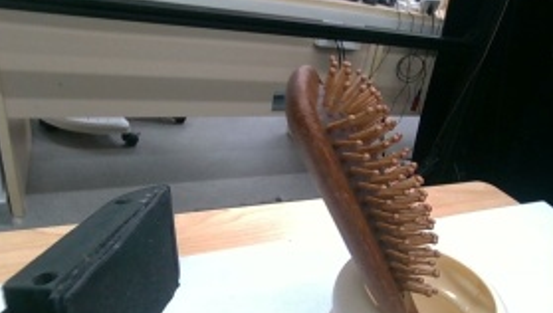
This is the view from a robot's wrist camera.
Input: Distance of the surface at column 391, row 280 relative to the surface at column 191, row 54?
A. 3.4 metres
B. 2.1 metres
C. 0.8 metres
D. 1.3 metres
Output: D.
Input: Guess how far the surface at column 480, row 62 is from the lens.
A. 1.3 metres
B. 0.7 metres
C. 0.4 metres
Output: A.
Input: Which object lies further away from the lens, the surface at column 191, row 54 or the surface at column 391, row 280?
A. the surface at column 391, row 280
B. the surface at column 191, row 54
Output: B.
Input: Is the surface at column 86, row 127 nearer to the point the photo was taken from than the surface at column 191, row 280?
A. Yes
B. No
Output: B.
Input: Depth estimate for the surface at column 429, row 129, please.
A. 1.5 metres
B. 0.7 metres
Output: A.
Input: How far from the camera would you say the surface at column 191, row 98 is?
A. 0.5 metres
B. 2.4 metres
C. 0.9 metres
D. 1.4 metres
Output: D.
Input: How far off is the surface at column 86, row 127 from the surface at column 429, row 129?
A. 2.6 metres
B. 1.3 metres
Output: B.
